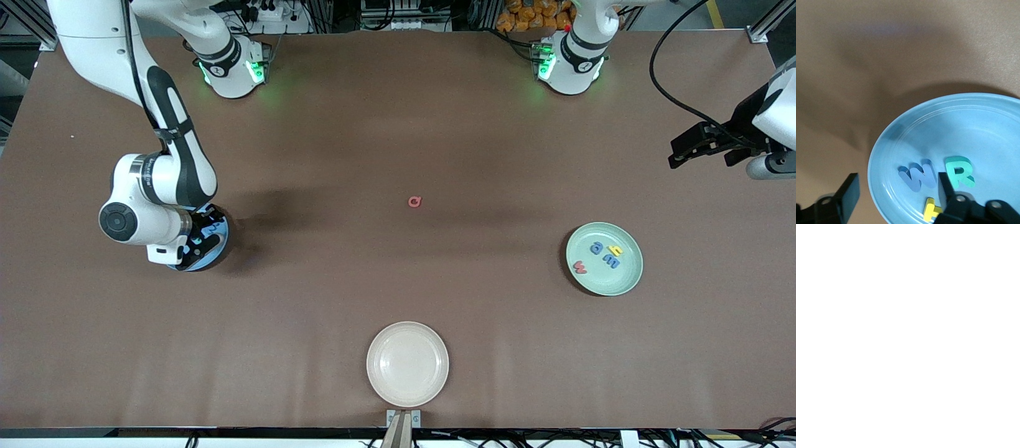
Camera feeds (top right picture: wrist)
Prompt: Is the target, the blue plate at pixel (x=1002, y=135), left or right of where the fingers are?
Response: Right

